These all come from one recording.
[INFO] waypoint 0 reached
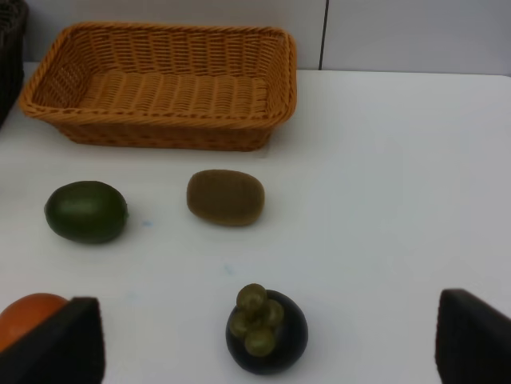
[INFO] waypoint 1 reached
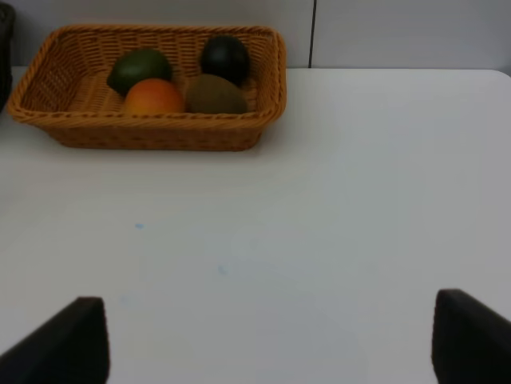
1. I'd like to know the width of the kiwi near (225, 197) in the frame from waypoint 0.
7.5 centimetres wide.
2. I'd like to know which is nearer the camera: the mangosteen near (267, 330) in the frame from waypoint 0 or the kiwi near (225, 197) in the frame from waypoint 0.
It looks like the mangosteen is nearer.
